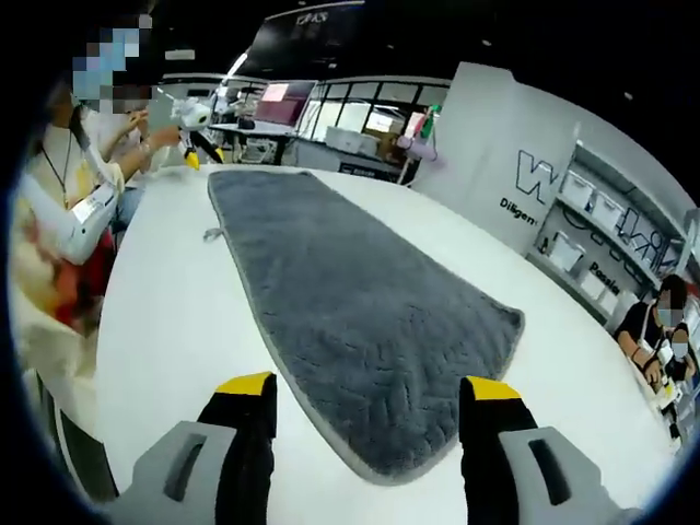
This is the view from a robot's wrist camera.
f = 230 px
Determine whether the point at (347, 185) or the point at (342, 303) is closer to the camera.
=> the point at (342, 303)
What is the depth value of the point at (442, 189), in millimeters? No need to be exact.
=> 2603 mm
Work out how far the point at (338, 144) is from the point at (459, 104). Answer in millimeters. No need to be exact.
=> 1624 mm
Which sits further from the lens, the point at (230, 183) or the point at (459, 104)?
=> the point at (459, 104)
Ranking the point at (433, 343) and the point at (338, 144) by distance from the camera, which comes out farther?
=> the point at (338, 144)
